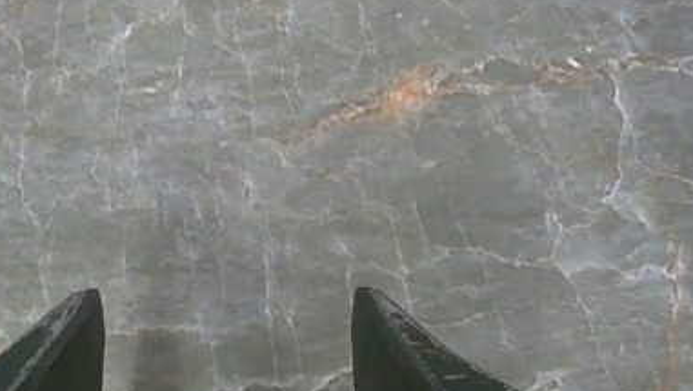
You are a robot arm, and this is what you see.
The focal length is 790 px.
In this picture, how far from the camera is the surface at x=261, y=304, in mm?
200 millimetres.

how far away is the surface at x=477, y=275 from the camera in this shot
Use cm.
21.2 centimetres.

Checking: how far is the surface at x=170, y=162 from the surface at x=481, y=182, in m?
0.085 metres.

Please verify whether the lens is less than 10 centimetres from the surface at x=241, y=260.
No.

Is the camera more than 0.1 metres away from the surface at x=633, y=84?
Yes.

